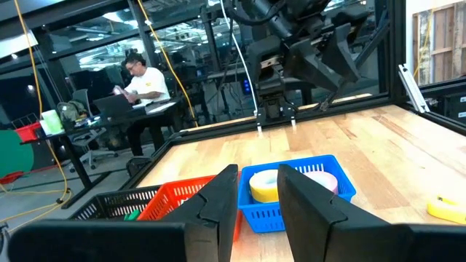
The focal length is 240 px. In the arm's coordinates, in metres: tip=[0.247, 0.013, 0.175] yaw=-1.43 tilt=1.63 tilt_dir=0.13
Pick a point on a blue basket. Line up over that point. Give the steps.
Blue basket: pixel (263, 214)
Going straight down, the gripper lands: below the image
Gap right in the image: about -0.004 m
Gap up in the image: about 0.170 m
Image right, in the arm's axes = (cos(yaw), sin(yaw)) = (cos(-1.43), sin(-1.43)) = (0.140, -0.990)
Image up, in the arm's axes = (-sin(yaw), cos(yaw)) = (0.990, 0.140)
Move = gap right * image right + gap up * image up = -0.004 * (0.140, -0.990) + 0.170 * (0.990, 0.140) = (0.168, 0.028) m
Target = tip + move = (0.247, 0.013) + (0.168, 0.028) = (0.415, 0.041) m
Distance to move = sqrt(0.168^2 + 0.028^2) = 0.170 m
Already lined up (within 0.02 m)? 0.170 >= 0.02, so no
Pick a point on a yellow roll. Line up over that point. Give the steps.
Yellow roll: pixel (263, 181)
Going straight down, the gripper lands: below the image
Gap right in the image: about 0.005 m
Gap up in the image: about 0.234 m
Image right, in the arm's axes = (cos(yaw), sin(yaw)) = (cos(-1.43), sin(-1.43)) = (0.140, -0.990)
Image up, in the arm's axes = (-sin(yaw), cos(yaw)) = (0.990, 0.140)
Move = gap right * image right + gap up * image up = 0.005 * (0.140, -0.990) + 0.234 * (0.990, 0.140) = (0.232, 0.028) m
Target = tip + move = (0.247, 0.013) + (0.232, 0.028) = (0.479, 0.041) m
Distance to move = sqrt(0.232^2 + 0.028^2) = 0.234 m
Already lined up (within 0.02 m)? 0.234 >= 0.02, so no
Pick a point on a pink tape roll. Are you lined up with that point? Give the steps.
Pink tape roll: pixel (319, 175)
Going straight down, the gripper lands: below the image
Gap right in the image: about 0.087 m
Gap up in the image: about 0.217 m
Image right, in the arm's axes = (cos(yaw), sin(yaw)) = (cos(-1.43), sin(-1.43)) = (0.140, -0.990)
Image up, in the arm's axes = (-sin(yaw), cos(yaw)) = (0.990, 0.140)
Move = gap right * image right + gap up * image up = 0.087 * (0.140, -0.990) + 0.217 * (0.990, 0.140) = (0.227, -0.056) m
Target = tip + move = (0.247, 0.013) + (0.227, -0.056) = (0.474, -0.043) m
Distance to move = sqrt(0.227^2 + (-0.056)^2) = 0.234 m
Lined up (within 0.02 m)? 0.234 >= 0.02, so no
